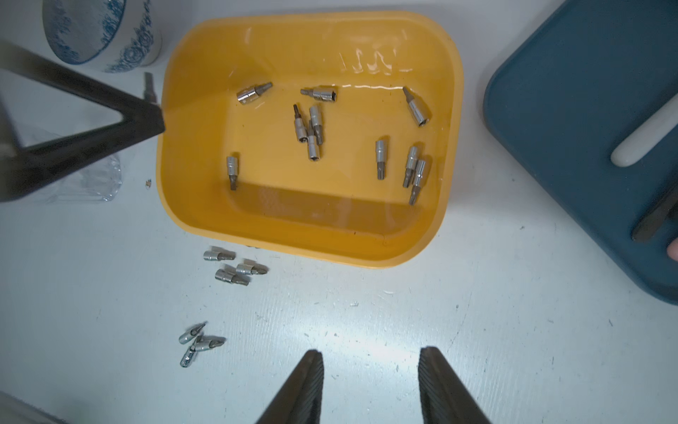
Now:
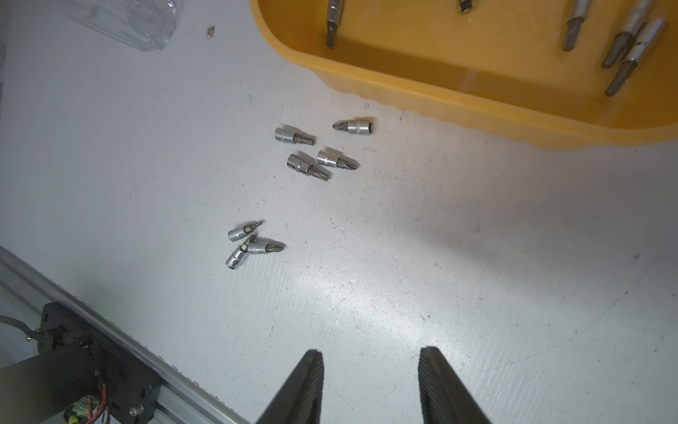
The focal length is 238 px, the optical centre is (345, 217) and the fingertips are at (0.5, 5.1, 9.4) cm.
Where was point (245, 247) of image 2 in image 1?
[193, 347]
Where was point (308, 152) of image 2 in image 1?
[231, 264]
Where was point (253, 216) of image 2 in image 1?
[198, 319]
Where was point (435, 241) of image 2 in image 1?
[331, 317]
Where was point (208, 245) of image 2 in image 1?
[166, 349]
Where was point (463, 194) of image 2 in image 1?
[342, 280]
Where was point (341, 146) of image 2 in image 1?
[254, 257]
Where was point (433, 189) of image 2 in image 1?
[322, 279]
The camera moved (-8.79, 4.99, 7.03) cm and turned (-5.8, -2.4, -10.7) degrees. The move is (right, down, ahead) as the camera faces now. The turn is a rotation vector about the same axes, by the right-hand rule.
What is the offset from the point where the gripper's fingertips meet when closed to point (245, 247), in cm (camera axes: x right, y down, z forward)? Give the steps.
In image 1: (193, 347)
Lens distortion: small
Corrected for the turn = (193, 347) rotated by (5.8, 2.4, 10.7) degrees = (195, 288)
Parallax in x = 195 − 245 = -50 px
Pixels from centre = 195 − 345 = -150 px
Depth = (focal length × move right − pixels from centre × move ahead) / parallax = (238 × (-8.79) − (-150) × 7.03) / (-50) = (-2092.02 − (-1054.5)) / (-50) = -1037.52 / (-50) = 20.8 cm
Right of the camera ≈ -8.8 cm
Down from the camera ≈ 2.4 cm
Offset = (right, down, depth) − fingertips = (-8.8, 2.4, 20.8) − (0.5, 5.1, 9.4) = (-9.3, -2.7, 11.4) cm
If I closed now, would that point be between the fingertips? no
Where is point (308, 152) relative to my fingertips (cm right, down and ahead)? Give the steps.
In image 1: (231, 264)
Lens distortion: small
Corrected for the turn = (231, 264) rotated by (5.8, 2.4, 10.7) degrees = (240, 219)
Parallax in x = 240 − 308 = -68 px
Pixels from centre = 240 − 345 = -105 px
Depth = (focal length × move right − pixels from centre × move ahead) / parallax = (238 × (-8.79) − (-105) × 7.03) / (-68) = (-2092.02 − (-738.15)) / (-68) = -1353.87 / (-68) = 19.9 cm
Right of the camera ≈ -3.2 cm
Down from the camera ≈ -5.1 cm
Offset = (right, down, depth) − fingertips = (-3.2, -5.1, 19.9) − (0.5, 5.1, 9.4) = (-3.7, -10.2, 10.5) cm
If I closed now, would that point be between the fingertips? no
